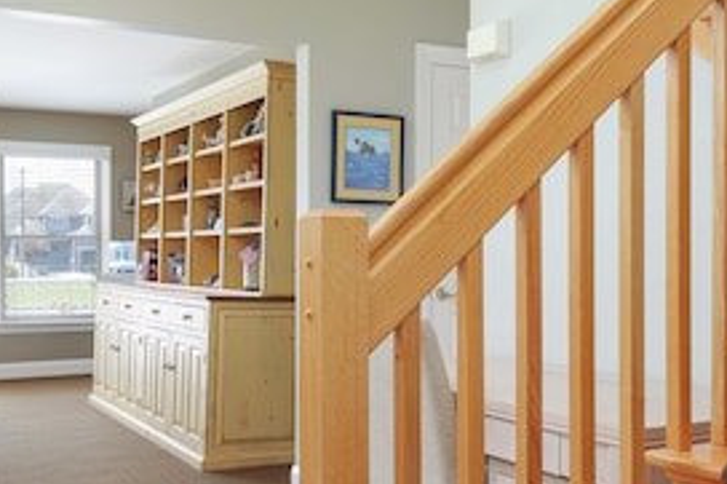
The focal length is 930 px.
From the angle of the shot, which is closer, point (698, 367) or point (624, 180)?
point (624, 180)

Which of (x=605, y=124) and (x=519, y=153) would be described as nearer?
(x=519, y=153)

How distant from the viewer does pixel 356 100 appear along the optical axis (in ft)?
14.2

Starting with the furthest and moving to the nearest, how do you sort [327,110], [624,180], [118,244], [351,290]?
1. [118,244]
2. [327,110]
3. [624,180]
4. [351,290]

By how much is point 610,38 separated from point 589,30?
1.5 inches

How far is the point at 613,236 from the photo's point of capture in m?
2.73

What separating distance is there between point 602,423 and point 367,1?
2807 mm

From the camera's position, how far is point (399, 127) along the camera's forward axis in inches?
175

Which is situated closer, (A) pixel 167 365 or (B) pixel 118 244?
(A) pixel 167 365

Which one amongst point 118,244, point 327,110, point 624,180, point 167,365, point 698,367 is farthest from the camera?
point 118,244

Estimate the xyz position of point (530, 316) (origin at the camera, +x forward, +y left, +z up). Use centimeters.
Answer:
(135, -24, -11)

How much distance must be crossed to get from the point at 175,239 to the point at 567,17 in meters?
4.22

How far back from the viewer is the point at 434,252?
4.07 feet

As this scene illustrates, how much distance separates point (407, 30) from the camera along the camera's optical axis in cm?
446

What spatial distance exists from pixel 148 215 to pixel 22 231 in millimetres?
1636

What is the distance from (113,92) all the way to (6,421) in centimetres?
276

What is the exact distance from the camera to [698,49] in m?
2.43

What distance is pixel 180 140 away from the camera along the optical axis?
6.65 meters

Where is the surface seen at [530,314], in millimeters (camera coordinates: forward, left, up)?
(1352, -236, -104)

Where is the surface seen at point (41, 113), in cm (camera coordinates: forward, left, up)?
(813, 286, 113)

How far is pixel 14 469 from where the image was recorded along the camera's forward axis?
453 cm

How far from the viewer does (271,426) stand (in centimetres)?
490

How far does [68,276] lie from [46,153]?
3.71 ft
